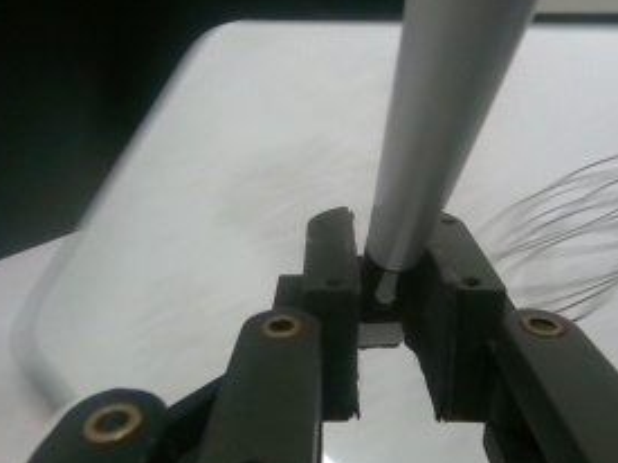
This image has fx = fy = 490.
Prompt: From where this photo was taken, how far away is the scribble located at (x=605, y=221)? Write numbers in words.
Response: one hundred eighty-two millimetres

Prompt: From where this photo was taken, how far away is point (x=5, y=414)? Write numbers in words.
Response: three hundred fifty-two millimetres

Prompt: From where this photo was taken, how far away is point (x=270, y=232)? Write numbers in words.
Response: two hundred seventy-four millimetres

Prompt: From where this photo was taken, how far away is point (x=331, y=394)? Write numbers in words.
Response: seventy-nine millimetres

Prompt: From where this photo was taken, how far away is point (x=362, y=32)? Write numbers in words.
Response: three hundred six millimetres

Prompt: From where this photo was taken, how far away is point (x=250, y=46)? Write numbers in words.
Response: three hundred sixty-nine millimetres

